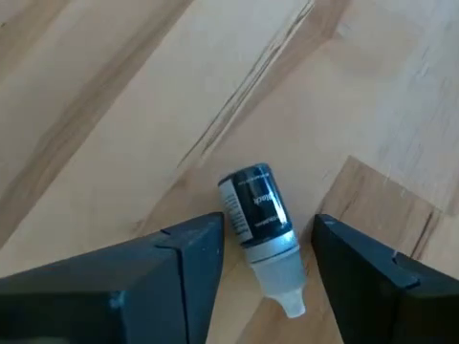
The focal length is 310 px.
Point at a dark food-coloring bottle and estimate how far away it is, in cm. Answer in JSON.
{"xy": [255, 212], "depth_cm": 8.6}
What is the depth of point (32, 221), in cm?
10.3
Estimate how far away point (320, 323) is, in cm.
9.6
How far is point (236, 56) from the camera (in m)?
0.112
